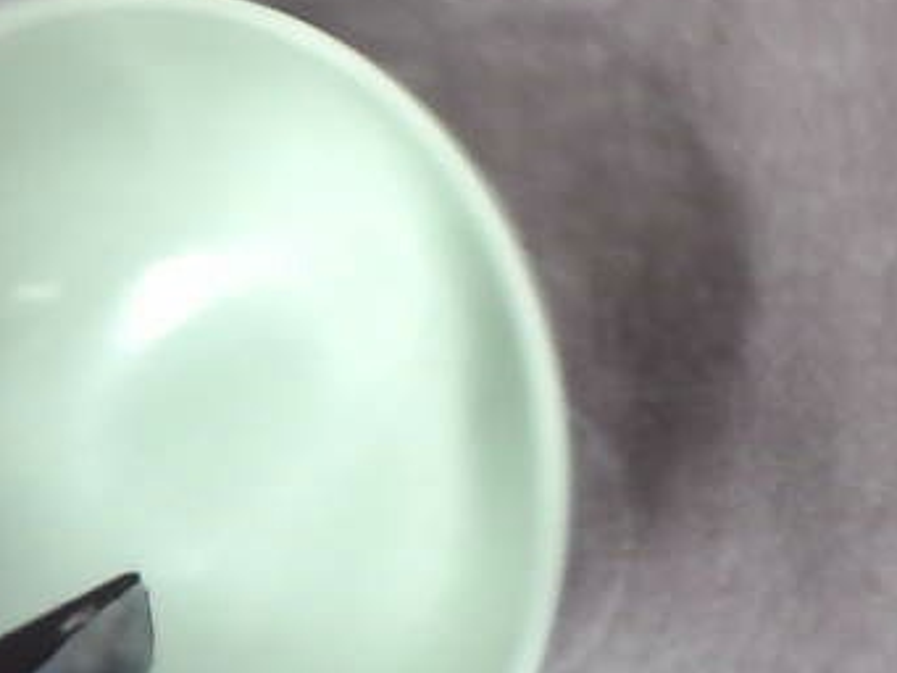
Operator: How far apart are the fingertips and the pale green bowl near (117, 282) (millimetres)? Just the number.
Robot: 104
